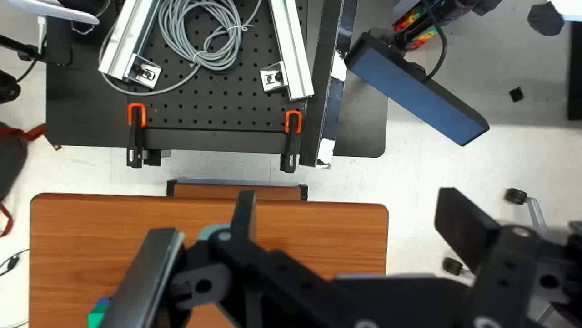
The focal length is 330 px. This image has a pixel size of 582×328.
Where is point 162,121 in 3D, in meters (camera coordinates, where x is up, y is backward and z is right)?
(0.076, -0.597, -0.229)

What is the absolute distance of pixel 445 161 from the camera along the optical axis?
1.369 metres

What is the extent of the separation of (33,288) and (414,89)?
64.0cm

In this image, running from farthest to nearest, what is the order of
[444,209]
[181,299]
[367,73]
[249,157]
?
[249,157] > [367,73] > [444,209] > [181,299]

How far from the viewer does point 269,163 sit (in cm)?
132.1

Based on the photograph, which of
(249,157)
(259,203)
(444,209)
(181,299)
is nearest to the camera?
(181,299)

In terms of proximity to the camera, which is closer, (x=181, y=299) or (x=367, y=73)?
(x=181, y=299)

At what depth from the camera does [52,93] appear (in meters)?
0.586

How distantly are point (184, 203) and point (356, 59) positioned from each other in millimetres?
363

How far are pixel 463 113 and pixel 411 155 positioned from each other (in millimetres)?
1041

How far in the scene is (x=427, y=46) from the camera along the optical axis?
4.461ft

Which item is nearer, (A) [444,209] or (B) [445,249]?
(A) [444,209]

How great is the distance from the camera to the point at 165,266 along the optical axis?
0.096 m

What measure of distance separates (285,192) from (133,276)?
116.3 cm

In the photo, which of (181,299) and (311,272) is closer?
(311,272)

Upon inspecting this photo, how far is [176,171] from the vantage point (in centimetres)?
129.9

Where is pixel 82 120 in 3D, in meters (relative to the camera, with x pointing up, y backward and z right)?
(0.077, -0.591, -0.369)

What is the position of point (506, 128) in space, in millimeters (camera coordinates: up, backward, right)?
(149, -1384, 895)

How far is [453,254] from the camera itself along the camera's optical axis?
1.397 m

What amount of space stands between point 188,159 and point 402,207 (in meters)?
0.884

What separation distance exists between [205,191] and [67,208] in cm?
67.6

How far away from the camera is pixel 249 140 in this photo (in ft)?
2.021

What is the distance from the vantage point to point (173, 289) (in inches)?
4.13
